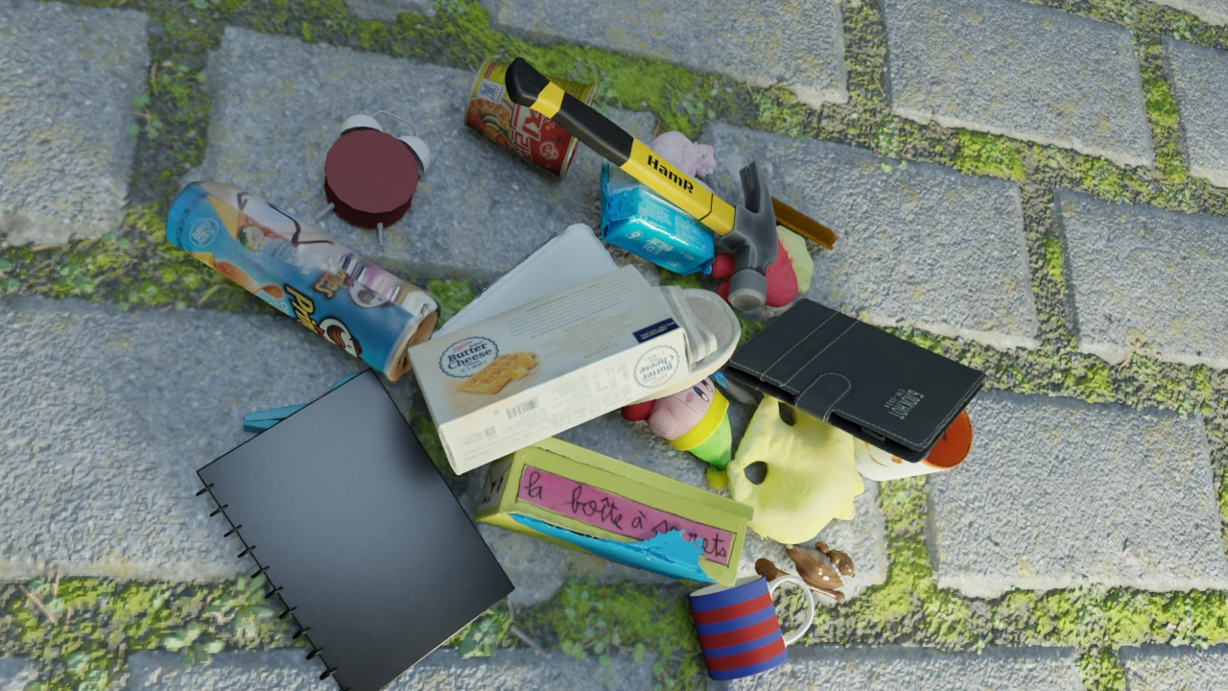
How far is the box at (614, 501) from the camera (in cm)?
78.0
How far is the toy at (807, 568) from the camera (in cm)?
87.4
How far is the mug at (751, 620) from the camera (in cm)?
81.4
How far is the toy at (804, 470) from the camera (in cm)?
88.1
